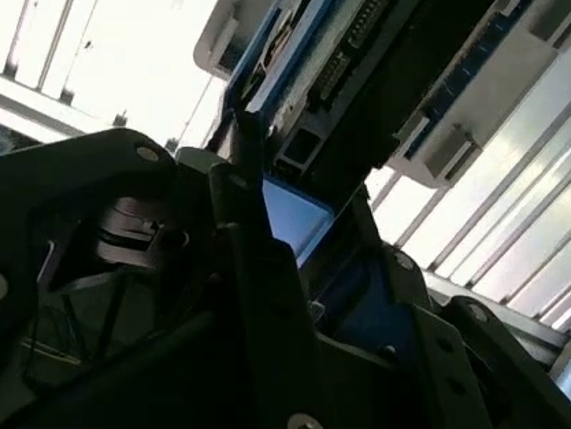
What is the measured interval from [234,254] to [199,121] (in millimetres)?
310

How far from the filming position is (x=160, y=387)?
0.07m

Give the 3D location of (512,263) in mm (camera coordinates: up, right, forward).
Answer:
(-41, 190, 467)

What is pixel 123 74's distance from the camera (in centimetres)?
36.3

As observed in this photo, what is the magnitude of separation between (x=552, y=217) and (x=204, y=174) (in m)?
0.40

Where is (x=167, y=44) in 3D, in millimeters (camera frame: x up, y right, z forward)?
(112, -78, 354)

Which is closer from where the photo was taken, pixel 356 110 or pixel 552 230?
pixel 356 110

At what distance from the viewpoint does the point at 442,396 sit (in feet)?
0.27

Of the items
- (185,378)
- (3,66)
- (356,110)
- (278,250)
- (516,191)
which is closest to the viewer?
(185,378)

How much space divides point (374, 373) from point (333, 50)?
0.213ft

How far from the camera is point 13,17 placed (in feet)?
1.11

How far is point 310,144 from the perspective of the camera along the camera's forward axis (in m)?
0.12

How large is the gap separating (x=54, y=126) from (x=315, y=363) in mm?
358

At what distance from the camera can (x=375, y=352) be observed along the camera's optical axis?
0.350ft

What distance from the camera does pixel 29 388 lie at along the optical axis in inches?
2.58

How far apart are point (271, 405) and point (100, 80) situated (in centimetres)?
34.2

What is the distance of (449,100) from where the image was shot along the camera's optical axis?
1.166 feet

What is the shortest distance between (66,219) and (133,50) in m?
0.29

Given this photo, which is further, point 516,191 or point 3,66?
point 516,191

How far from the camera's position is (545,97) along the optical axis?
1.280 feet

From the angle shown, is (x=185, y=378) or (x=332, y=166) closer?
(x=185, y=378)

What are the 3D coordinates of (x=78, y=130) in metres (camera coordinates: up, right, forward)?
(0.060, -0.149, 0.382)

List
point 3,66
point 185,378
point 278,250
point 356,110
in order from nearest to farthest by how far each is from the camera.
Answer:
point 185,378 < point 278,250 < point 356,110 < point 3,66
